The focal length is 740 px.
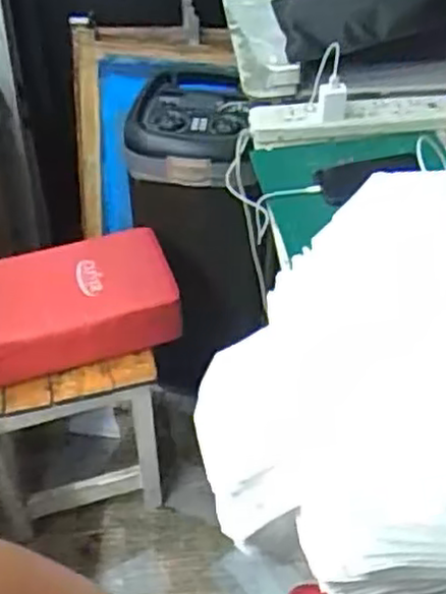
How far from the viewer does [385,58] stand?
123.2 cm

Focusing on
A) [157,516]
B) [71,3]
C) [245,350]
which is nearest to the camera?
[245,350]

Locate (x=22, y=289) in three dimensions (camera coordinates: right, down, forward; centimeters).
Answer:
(-32.9, -1.2, 122.7)

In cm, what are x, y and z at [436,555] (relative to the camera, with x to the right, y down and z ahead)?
(17.2, 20.9, 58.3)

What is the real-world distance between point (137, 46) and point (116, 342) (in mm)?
823

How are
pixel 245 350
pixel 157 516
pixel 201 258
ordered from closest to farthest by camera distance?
pixel 245 350
pixel 201 258
pixel 157 516

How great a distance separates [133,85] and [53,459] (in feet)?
2.86

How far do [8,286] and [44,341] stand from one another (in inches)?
5.04

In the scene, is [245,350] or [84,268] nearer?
[245,350]

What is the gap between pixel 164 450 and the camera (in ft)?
5.19

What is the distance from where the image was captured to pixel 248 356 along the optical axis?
71.8 centimetres

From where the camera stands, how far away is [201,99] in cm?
134.1

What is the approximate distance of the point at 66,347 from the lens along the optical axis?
46.71 inches

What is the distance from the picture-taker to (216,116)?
133.0 cm

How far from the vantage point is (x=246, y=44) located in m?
1.29

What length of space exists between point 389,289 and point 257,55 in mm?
757

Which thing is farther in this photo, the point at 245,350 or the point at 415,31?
the point at 415,31

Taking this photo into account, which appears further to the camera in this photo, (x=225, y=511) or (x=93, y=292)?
(x=93, y=292)

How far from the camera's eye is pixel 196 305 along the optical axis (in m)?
1.35

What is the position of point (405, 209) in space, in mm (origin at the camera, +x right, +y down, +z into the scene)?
(159, -76, 635)

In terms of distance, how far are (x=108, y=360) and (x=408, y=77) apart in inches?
27.30

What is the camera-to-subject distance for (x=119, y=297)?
120.8 centimetres

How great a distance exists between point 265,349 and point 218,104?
2.431ft
